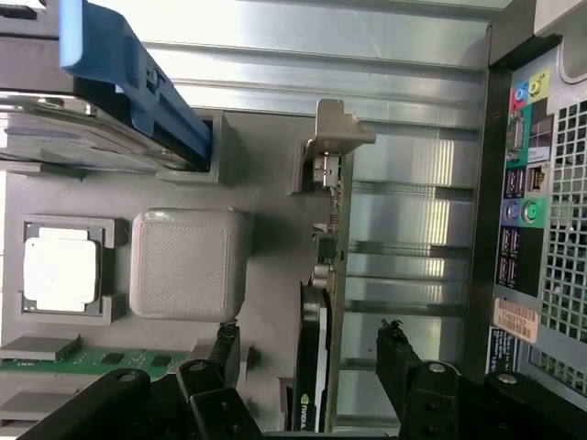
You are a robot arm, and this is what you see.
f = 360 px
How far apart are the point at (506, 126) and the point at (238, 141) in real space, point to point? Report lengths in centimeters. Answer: 16.7 cm
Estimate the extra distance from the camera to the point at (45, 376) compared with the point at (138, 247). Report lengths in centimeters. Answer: 11.3 cm
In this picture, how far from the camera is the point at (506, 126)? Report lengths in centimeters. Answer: 22.2 cm
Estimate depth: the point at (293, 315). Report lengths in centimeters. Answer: 23.4 cm
